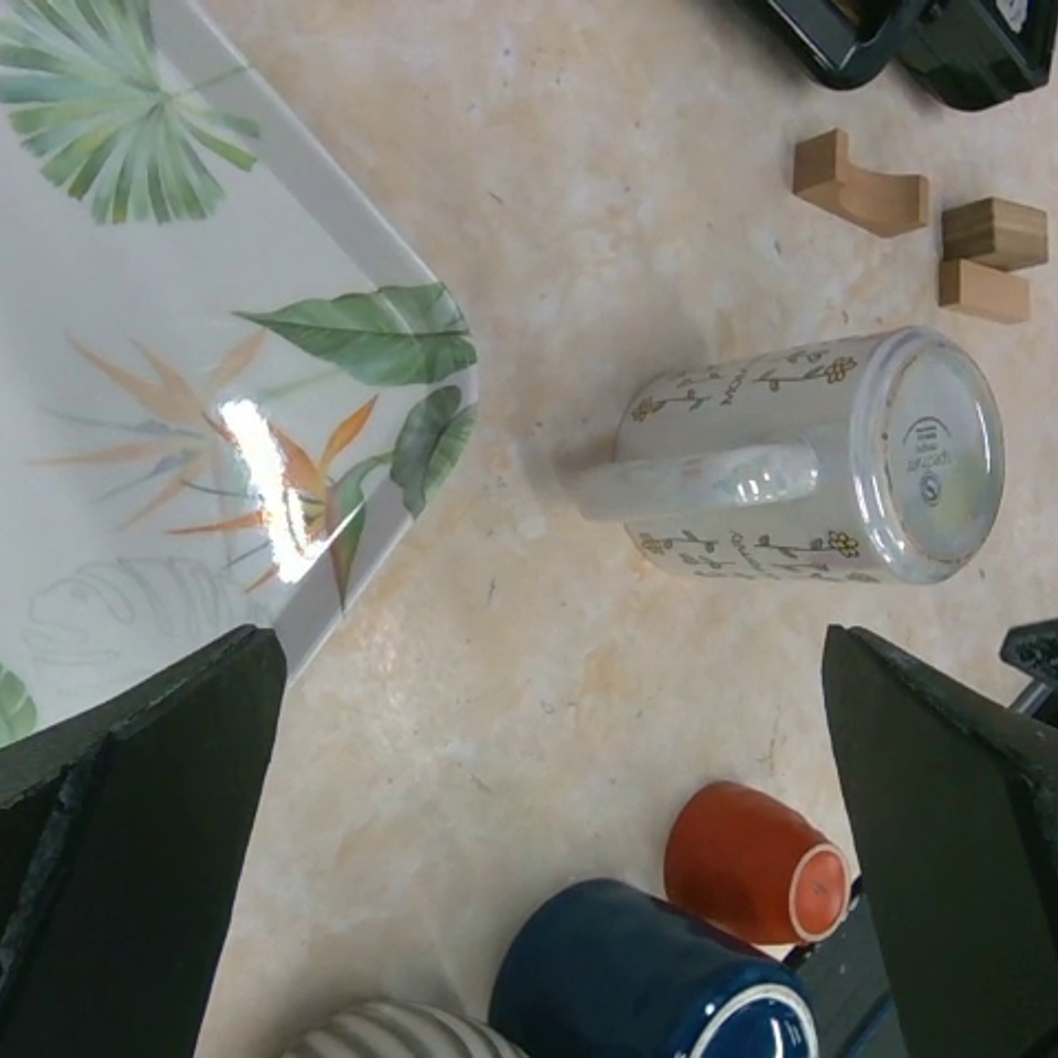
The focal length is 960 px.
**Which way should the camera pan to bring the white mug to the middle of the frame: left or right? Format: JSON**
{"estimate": "right"}

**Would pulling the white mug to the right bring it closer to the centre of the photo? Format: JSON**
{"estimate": "no"}

